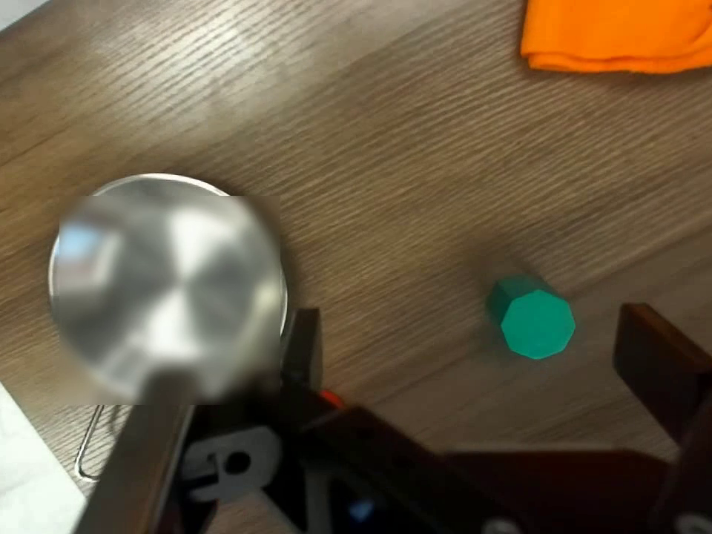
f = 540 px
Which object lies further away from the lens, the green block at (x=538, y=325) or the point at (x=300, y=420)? green block at (x=538, y=325)
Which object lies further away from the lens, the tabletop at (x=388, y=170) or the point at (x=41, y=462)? point at (x=41, y=462)
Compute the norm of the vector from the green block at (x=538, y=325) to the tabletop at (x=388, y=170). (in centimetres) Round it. 12
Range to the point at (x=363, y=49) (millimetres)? 300
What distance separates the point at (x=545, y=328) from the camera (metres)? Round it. 0.29
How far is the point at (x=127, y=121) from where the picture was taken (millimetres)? 317
